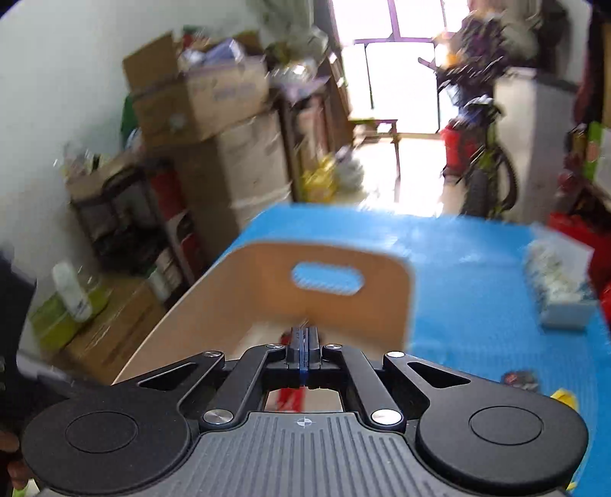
- how far is the spot at (349, 215) from the spot at (256, 209) in real life
Reply in plain English.
- 57.2 cm or so.
- camera distance: the spot at (530, 195) less than the spot at (349, 215)?
- Nope.
- Tell me the distance between the camera and the spot at (256, 209). Reply in plain English.
- The depth is 106.3 cm.
- I need to know: is the spot at (416, 69) nearer the camera than the spot at (245, 180) is?
- Nope.
- Say the depth of the spot at (184, 142). Reply in plain English.
- Maybe 75.5 cm.
